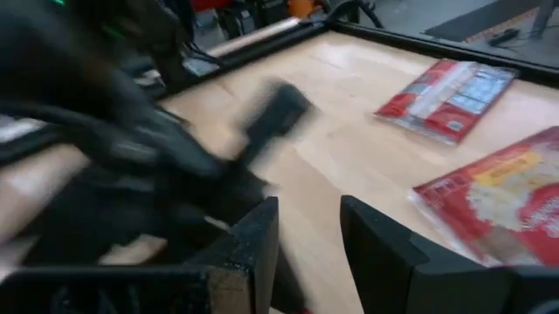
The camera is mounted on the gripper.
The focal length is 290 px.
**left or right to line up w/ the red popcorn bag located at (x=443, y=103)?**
Right.

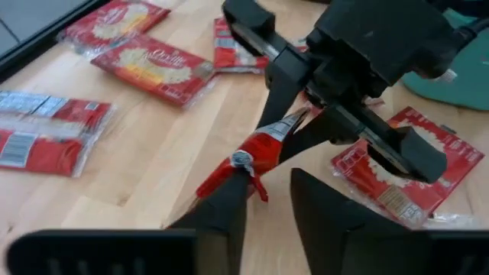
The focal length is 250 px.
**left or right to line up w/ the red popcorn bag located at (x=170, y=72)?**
Left.

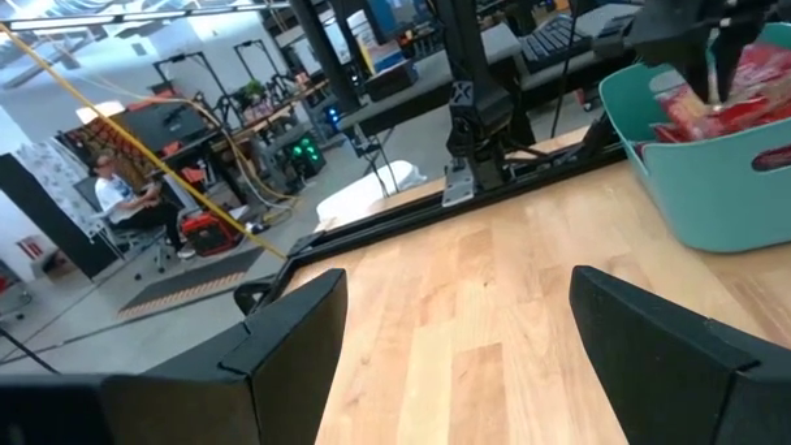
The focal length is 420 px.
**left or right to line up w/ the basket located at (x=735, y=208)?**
Right.

